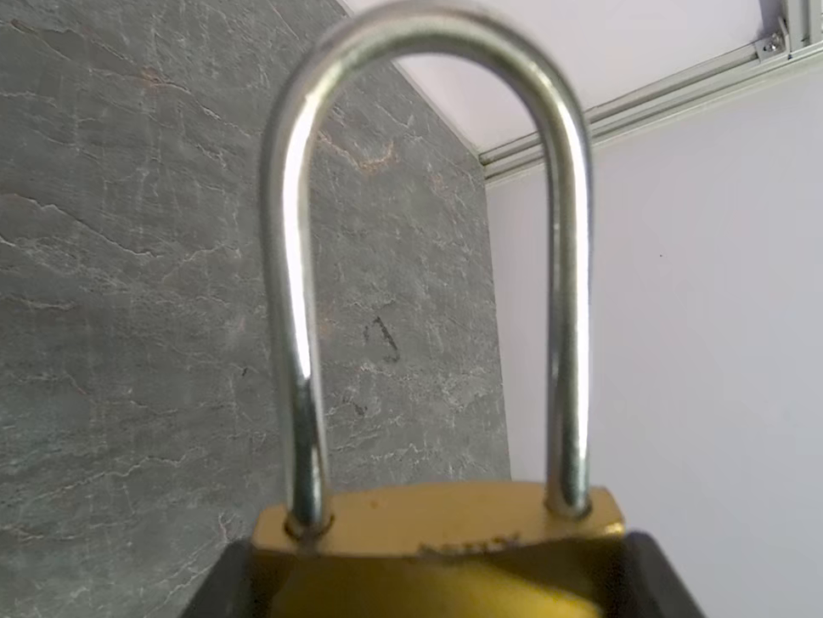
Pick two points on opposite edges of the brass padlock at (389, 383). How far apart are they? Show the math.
Physical size ≈ 4.4 cm
Edge pixels: (278, 383), (587, 383)
Size in the image = 587 − 278 = 309 px
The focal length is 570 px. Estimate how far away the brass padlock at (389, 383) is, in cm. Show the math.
Distance from the camera = focal length × physical size / size in the image = 570 × 4.4 / 309 = 8.1 cm
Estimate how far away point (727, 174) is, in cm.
65.8
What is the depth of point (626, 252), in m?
0.69
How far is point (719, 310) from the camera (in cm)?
61.6
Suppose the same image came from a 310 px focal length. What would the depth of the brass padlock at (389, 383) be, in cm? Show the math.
Distance from the camera = focal length × physical size / size in the image = 310 × 4.4 / 309 = 4.4 cm
